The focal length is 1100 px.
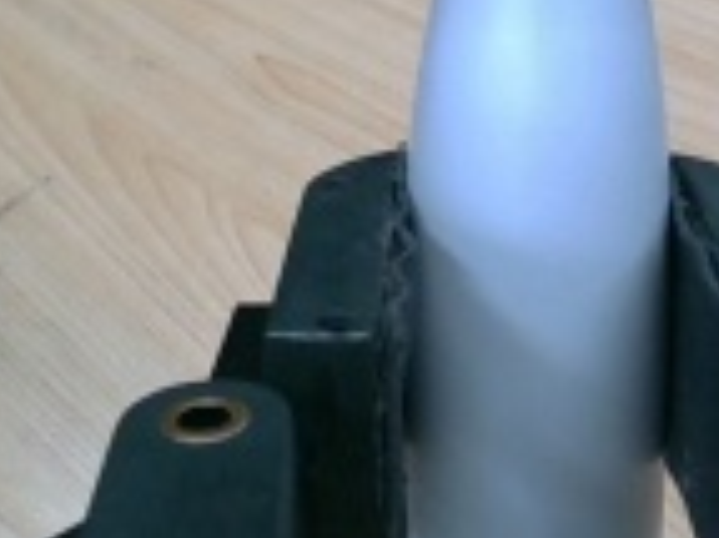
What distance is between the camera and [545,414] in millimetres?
90

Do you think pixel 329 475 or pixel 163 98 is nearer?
pixel 329 475

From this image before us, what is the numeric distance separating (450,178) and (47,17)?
1.126 ft

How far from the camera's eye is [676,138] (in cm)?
32.5

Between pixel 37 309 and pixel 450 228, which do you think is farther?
pixel 37 309

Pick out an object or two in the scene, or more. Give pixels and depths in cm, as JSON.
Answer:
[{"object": "white electric toothbrush", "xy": [535, 198], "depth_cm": 8.7}]

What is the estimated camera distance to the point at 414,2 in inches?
14.98

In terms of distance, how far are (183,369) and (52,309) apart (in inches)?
1.78

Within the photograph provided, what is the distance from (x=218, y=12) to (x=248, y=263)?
0.394 feet

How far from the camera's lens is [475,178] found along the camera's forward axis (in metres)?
0.088

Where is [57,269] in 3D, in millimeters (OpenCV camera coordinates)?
(-86, -1, 321)

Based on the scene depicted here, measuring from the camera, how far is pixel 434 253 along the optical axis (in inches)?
3.60

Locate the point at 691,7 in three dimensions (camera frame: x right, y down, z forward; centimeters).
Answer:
(11.4, -9.0, 36.3)

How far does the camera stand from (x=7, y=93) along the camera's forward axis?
0.374 meters

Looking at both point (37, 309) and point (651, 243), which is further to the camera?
point (37, 309)

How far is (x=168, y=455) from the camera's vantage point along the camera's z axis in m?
0.068

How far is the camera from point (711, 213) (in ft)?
0.294
